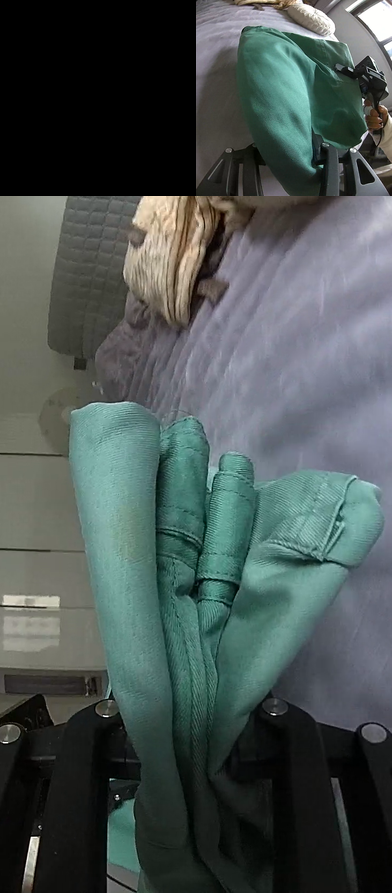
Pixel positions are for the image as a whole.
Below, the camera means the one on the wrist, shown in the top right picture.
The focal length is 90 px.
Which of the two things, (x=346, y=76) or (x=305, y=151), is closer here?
(x=305, y=151)

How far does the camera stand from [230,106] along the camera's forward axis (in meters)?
0.149

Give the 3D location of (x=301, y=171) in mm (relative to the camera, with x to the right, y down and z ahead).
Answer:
(7, 56, 56)

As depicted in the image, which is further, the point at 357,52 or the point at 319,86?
the point at 357,52

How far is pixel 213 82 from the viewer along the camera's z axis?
0.483ft

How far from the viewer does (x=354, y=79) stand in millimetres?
185

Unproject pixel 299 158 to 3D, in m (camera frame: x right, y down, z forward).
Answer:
(0.004, 0.045, 0.060)

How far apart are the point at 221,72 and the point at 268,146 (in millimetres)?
205

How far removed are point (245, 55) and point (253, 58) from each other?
1.5 centimetres

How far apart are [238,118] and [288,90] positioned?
0.419 feet

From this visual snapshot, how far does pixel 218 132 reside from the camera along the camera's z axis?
12.3cm

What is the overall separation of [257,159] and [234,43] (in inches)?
12.07

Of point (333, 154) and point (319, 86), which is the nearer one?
point (333, 154)

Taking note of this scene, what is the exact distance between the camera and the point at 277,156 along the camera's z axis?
0.059m

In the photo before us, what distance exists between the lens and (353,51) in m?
0.990

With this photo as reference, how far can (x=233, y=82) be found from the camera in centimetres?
16.8

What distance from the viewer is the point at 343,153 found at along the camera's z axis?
0.066 metres
